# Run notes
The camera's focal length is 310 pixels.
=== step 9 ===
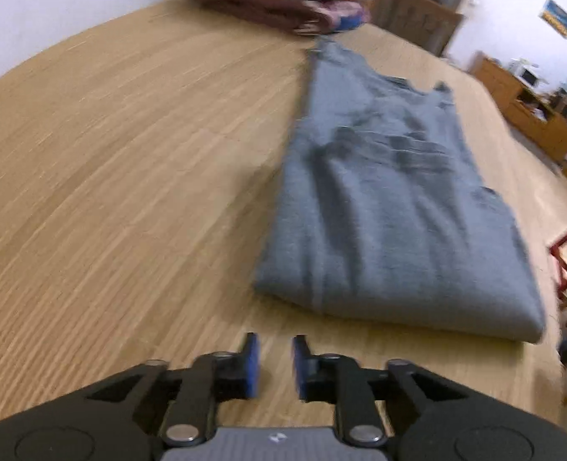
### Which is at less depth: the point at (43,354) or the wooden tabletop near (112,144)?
That would be the point at (43,354).

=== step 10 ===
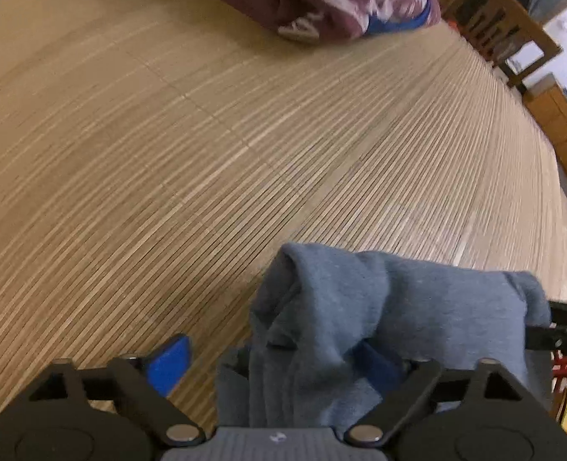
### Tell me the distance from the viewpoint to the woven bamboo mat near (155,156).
185mm from the camera.

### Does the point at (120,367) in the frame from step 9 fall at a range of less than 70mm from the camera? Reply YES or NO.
NO

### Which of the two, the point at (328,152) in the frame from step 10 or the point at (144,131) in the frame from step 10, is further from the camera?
It would be the point at (328,152) in the frame from step 10.

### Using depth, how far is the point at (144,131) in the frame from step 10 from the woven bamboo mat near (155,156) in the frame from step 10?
Somewhere around 23mm.

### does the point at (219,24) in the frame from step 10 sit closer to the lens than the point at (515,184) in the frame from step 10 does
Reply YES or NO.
YES

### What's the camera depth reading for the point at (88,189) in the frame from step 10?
About 164mm from the camera.

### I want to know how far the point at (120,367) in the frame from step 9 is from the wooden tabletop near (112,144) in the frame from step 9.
Looks like 193mm.

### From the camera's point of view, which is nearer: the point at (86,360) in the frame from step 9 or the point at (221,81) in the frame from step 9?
The point at (86,360) in the frame from step 9 sits closer.

